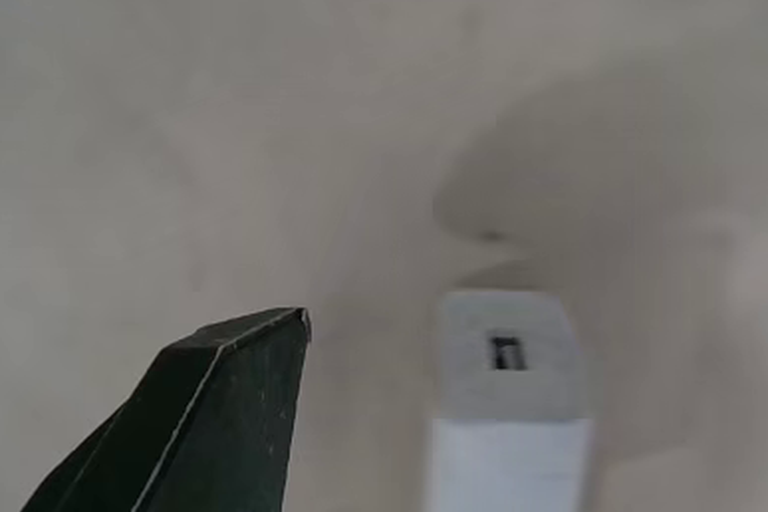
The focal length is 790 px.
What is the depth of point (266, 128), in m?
0.12
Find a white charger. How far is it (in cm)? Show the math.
Position in the image: (501, 471)
Edges: (427, 465), (583, 479)
Span in the image = √((583 − 427)² + (479 − 465)²) = 157 px
True span ≈ 2.2 cm
Depth = focal length × true span / span in the image = 790 × 2.2 / 157 = 11.1 cm
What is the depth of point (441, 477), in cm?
10.8
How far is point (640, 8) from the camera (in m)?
0.12
